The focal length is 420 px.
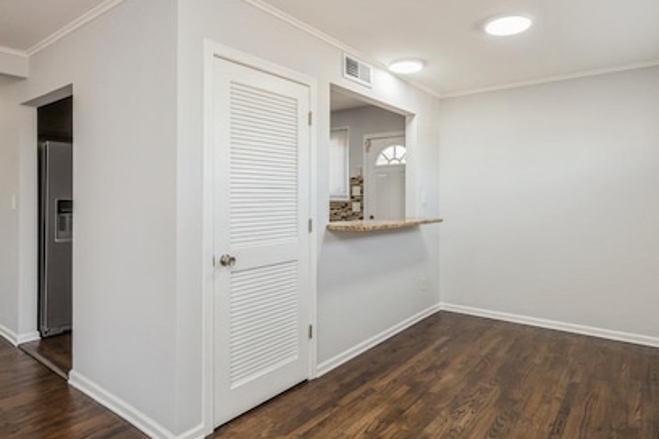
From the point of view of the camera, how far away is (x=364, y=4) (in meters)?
2.52

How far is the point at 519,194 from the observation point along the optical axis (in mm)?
4134

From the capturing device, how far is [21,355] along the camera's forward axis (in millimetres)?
3611

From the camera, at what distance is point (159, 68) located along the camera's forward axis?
7.39 feet

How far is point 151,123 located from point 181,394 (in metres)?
1.42

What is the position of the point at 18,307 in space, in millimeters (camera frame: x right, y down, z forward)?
(-2674, 756, 3904)

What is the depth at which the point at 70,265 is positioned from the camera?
4179 millimetres

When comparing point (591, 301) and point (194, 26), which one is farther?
point (591, 301)

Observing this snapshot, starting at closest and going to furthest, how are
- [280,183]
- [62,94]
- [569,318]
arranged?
1. [280,183]
2. [62,94]
3. [569,318]

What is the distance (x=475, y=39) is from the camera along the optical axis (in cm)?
300

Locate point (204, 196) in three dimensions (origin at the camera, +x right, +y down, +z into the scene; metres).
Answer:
(-0.65, -0.13, 2.28)

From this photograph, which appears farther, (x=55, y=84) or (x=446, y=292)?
(x=446, y=292)

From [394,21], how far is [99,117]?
199 cm

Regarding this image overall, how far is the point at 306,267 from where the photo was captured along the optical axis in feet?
9.64

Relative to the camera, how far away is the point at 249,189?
2538 mm

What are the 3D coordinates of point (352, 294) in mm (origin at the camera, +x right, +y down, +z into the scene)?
(206, 602, 3409)

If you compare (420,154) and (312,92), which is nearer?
(312,92)

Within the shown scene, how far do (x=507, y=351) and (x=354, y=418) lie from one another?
167cm

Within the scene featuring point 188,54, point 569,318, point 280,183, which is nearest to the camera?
point 188,54

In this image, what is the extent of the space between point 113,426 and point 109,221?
1.16 meters

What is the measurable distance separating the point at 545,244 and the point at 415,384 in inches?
82.4

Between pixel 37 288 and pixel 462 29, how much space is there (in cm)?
421

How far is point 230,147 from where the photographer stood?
241cm
